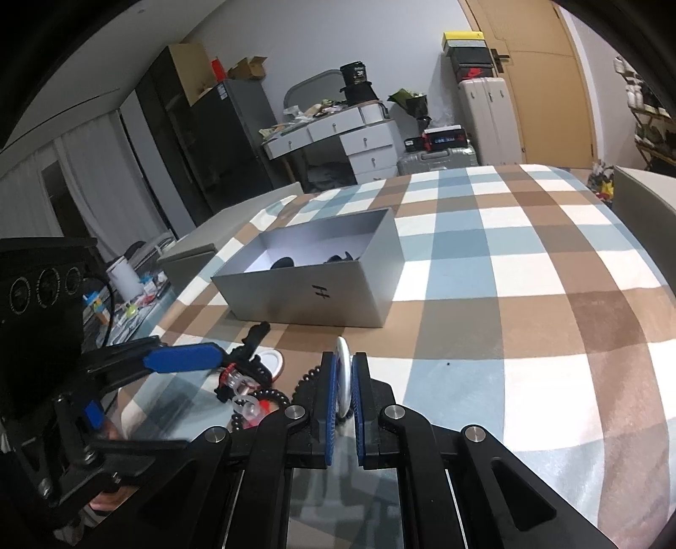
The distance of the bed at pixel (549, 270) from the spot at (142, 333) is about 98.7 cm.
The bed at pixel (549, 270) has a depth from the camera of 18.3 cm.
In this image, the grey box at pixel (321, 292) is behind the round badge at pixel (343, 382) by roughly 9.0 cm.
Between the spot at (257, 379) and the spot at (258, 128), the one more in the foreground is the spot at (257, 379).
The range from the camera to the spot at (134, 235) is 241.5 cm.
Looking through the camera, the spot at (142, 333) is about 65.9 cm away.
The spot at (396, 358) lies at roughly 17.8 cm from the camera.
